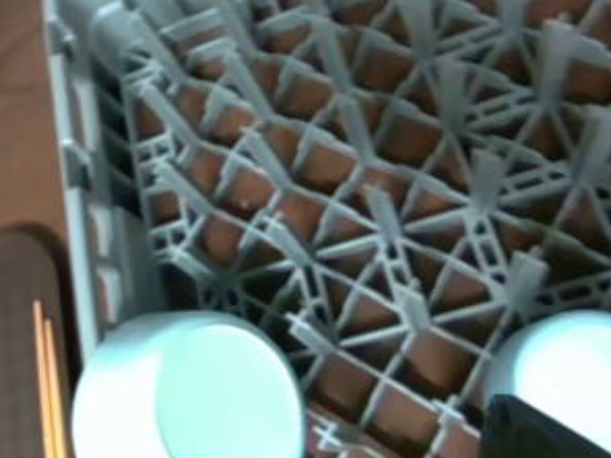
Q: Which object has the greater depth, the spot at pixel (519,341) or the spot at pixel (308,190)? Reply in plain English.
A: It's the spot at pixel (308,190).
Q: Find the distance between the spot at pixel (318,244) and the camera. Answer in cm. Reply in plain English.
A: Its depth is about 41.4 centimetres.
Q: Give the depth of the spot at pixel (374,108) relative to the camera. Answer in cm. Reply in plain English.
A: Around 43.5 centimetres.
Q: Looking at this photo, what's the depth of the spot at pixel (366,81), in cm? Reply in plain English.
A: Depth: 44.6 centimetres.
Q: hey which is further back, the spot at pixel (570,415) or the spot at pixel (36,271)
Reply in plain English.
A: That would be the spot at pixel (36,271).
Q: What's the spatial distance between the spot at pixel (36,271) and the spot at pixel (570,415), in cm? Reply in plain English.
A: Close to 34.8 centimetres.
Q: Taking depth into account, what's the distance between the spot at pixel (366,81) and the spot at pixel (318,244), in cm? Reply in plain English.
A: Best guess: 11.4 centimetres.
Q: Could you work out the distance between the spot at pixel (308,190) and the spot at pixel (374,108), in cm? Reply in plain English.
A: That's roughly 6.8 centimetres.
